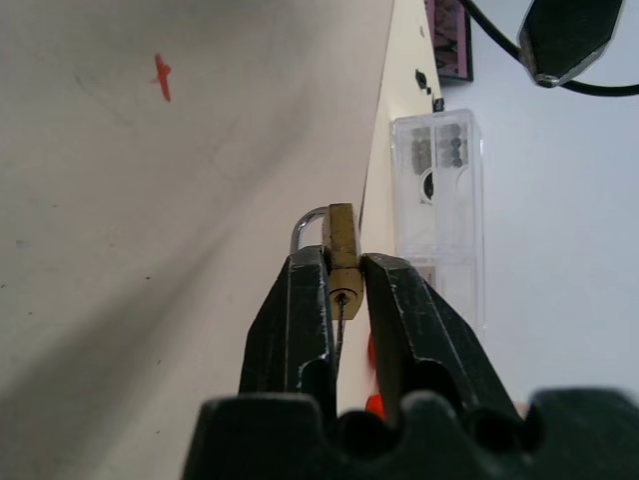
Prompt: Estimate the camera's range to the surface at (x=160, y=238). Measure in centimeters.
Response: 13.0 cm.

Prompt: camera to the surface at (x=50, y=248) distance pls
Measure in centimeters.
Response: 9.7 cm.

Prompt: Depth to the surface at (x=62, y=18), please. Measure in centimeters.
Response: 10.0 cm.

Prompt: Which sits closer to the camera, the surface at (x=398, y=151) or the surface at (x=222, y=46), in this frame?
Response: The surface at (x=222, y=46).

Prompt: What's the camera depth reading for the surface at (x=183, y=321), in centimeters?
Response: 13.9 cm.

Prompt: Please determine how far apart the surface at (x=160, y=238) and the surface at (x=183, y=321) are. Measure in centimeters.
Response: 3.1 cm.

